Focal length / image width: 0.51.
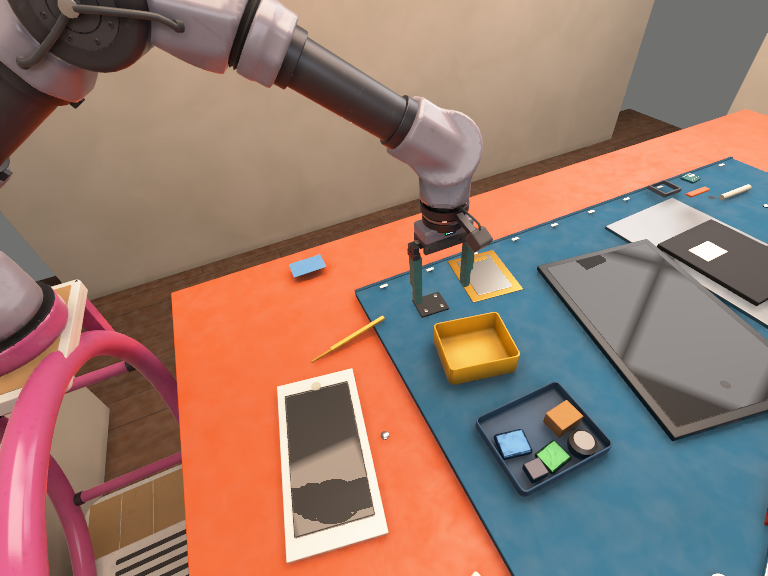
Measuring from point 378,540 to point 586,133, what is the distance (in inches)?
123.47

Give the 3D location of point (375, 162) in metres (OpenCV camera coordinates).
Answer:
(-0.050, -0.743, 2.403)

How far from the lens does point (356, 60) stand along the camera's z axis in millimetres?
2009

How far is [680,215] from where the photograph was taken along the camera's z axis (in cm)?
111.2

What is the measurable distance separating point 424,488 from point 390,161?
81.56 inches

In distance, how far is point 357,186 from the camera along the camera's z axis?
8.054 ft

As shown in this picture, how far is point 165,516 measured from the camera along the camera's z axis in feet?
3.953

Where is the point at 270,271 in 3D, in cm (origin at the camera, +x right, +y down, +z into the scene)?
(-31.4, -4.6, 112.4)

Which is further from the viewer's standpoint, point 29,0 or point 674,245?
point 674,245

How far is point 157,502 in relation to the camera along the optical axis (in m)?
1.236

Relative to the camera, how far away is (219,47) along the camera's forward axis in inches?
15.00

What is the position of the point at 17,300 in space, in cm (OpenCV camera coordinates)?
(-53.9, 1.8, 59.7)

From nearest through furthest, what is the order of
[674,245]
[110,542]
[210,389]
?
[210,389]
[674,245]
[110,542]

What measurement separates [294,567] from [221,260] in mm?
2040

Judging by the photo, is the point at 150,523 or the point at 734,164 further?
the point at 734,164

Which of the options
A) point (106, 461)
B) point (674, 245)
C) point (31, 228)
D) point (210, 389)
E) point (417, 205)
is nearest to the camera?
point (210, 389)

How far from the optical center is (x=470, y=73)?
229.5cm

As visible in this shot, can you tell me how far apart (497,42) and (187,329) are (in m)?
2.220

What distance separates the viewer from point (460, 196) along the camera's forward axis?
0.539 metres

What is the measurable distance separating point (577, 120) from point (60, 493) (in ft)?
10.797

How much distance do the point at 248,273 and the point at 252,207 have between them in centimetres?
126.6

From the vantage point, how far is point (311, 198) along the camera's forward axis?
93.73 inches

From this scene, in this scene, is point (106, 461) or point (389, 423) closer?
point (389, 423)
